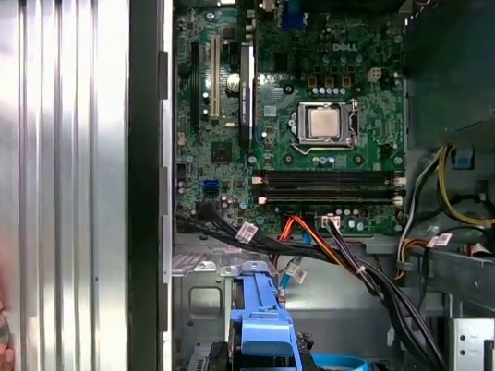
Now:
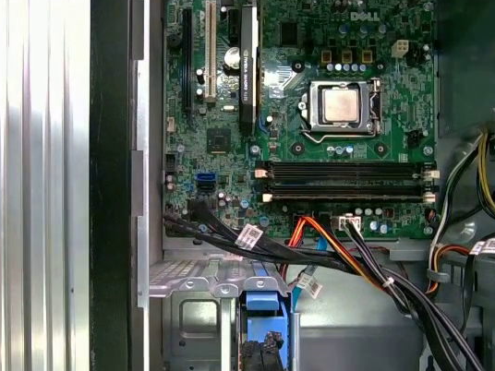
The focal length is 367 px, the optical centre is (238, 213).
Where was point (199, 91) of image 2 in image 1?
[205, 111]
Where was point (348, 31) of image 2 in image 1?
[330, 60]
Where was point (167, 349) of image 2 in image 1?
[178, 328]
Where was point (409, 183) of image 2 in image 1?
[382, 188]
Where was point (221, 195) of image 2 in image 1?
[223, 198]
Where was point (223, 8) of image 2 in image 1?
[226, 41]
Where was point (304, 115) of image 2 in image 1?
[293, 131]
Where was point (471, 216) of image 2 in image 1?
[435, 216]
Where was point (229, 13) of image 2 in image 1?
[230, 45]
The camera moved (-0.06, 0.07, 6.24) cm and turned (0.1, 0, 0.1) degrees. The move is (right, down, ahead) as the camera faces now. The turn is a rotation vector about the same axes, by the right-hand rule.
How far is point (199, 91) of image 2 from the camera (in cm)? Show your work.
Same point in image 1: (205, 111)
Lens distortion: small
Corrected for the turn = (205, 111) rotated by (-0.1, 0, -0.1) degrees = (205, 112)
Parallax in y = 112 - 91 = 21 px
Pixels from centre = 112 - 213 = -101 px
Depth = (focal length * move down - pixels from centre * move ahead) / parallax = (367 * 0.07 - (-101) * 6.24) / 21 = (25.69 - (-630.24)) / 21 = 655.93 / 21 = 31.2 cm
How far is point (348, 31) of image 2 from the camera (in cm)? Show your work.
Same point in image 1: (330, 60)
Lens distortion: small
Corrected for the turn = (330, 60) rotated by (-0.1, 0, -0.1) degrees = (330, 61)
Parallax in y = 61 - 31 = 30 px
Pixels from centre = 61 - 213 = -152 px
Depth = (focal length * move down - pixels from centre * move ahead) / parallax = (367 * 0.07 - (-152) * 6.24) / 30 = (25.69 - (-948.48)) / 30 = 974.17 / 30 = 32.5 cm
